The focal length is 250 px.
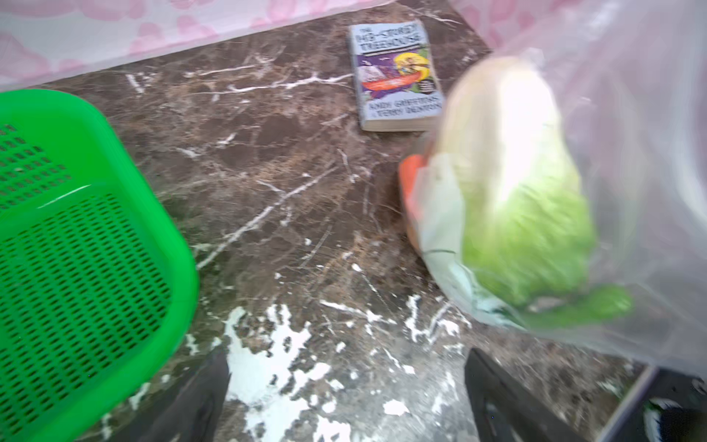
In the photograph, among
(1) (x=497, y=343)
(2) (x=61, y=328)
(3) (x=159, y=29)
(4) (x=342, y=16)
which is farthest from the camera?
(4) (x=342, y=16)

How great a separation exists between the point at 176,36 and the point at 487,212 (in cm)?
50.6

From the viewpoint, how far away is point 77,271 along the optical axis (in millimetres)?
258

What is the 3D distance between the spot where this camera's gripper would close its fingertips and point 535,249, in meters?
0.16

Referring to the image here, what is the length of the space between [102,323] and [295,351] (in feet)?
0.63

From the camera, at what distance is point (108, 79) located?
0.35 metres

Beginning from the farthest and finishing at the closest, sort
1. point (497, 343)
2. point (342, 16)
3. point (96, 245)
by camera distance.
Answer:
point (342, 16) → point (497, 343) → point (96, 245)

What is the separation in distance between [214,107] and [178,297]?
27.7 cm

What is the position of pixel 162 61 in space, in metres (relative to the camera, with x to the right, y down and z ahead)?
(-0.273, -0.224, 0.372)

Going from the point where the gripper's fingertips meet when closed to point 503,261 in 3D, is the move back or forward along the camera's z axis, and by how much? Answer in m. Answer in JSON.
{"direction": "forward", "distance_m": 0.086}

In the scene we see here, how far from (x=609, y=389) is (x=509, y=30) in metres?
0.63

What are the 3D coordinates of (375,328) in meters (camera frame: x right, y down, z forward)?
(0.036, 0.118, 0.288)

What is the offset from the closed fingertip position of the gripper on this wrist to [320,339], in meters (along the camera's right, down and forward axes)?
(-0.025, 0.073, 0.182)

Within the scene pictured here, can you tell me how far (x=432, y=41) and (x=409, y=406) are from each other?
22.56 inches

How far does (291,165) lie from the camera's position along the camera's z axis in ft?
1.13

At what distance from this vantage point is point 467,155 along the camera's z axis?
7.12 inches

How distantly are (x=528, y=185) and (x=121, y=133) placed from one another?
0.45m

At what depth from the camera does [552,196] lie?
6.44 inches

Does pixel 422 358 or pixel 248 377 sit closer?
pixel 248 377

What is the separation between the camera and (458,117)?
186mm

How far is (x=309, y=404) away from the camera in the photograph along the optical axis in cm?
25.4

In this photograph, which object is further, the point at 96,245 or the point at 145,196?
the point at 96,245

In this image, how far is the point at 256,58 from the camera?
1.317 ft

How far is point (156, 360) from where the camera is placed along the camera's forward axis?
0.558 ft

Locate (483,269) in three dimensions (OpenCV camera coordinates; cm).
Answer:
(10.7, 3.5, 19.0)

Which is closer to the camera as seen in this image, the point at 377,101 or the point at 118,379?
the point at 118,379

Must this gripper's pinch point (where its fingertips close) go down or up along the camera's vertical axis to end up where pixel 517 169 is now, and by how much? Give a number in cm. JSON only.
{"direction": "up", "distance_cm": 8.2}
